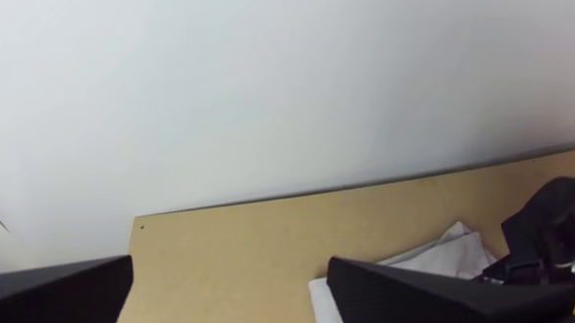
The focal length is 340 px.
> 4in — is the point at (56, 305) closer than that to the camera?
yes
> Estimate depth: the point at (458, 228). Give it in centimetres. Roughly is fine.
53
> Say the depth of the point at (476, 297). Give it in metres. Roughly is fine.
0.05
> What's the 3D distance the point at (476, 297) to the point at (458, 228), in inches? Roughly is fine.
22
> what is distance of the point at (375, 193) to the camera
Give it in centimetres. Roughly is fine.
62
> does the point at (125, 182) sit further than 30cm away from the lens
yes
